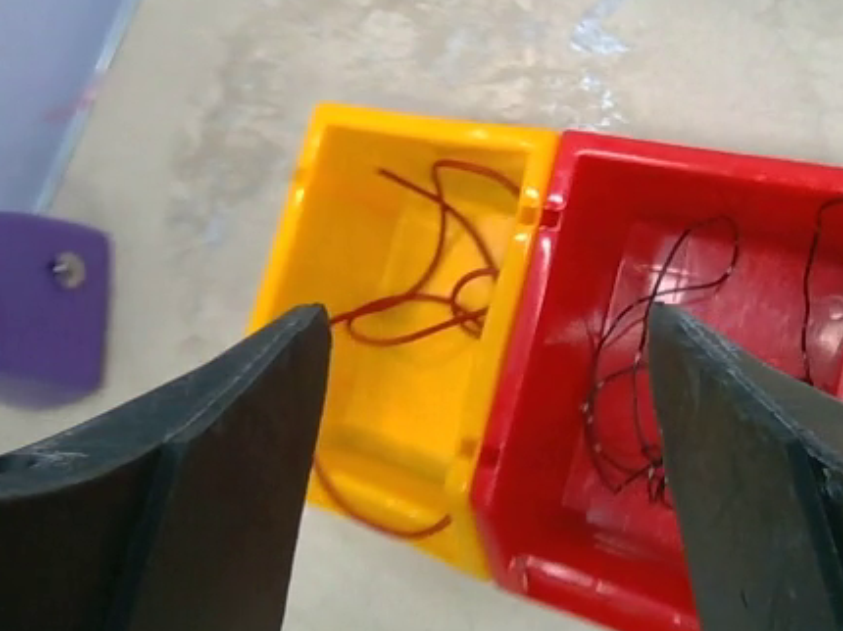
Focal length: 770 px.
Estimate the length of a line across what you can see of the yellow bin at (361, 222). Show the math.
Real size: about 17.2 cm
Edges: (358, 517), (422, 119)
Apparent size = sqrt((422 - 358)^2 + (517 - 119)^2) = 403 px
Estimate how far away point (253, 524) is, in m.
0.103
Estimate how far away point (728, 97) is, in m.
0.351
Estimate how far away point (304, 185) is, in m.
0.338
